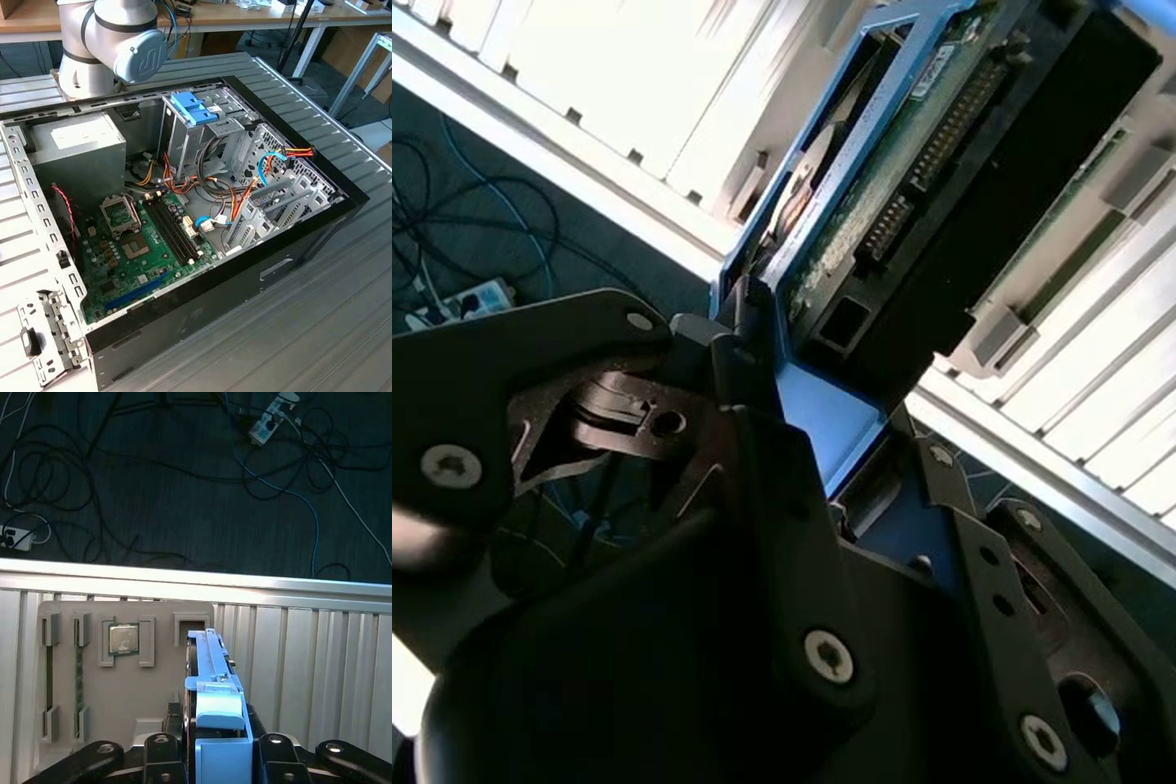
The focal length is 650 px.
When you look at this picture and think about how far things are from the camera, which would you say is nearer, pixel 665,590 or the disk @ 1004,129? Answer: pixel 665,590
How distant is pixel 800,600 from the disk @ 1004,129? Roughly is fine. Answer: 85 mm
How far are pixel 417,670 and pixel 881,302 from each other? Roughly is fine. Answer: 94 mm
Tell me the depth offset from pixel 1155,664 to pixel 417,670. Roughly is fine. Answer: -39 mm
